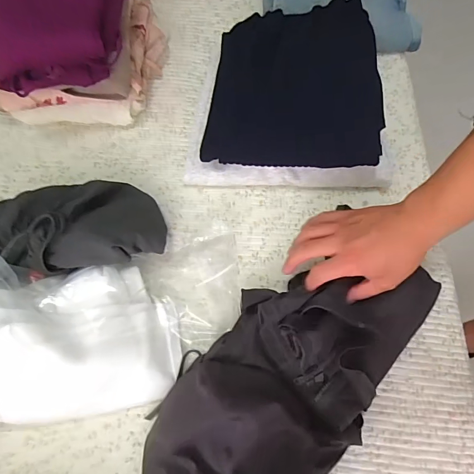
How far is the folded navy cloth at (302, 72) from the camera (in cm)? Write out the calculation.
Endpoints: (211, 98), (383, 98)
Physical size ≈ 26.7 cm
Apparent size = 383 − 211 = 172 px
Focal length ≈ 370 px
Distance from the camera = focal length × physical size ÷ apparent size = 370 × 26.7 ÷ 172 = 57.4 cm
